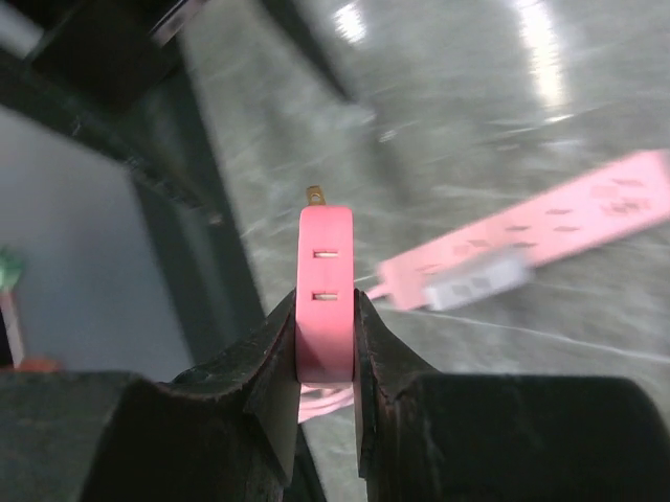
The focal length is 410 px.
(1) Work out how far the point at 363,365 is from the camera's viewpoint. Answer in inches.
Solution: 3.3in.
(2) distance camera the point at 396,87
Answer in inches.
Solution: 13.0in.
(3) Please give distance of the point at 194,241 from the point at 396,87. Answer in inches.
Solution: 10.0in.
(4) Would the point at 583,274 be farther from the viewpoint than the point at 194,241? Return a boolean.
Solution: False
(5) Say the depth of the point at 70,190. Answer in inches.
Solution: 19.4in.
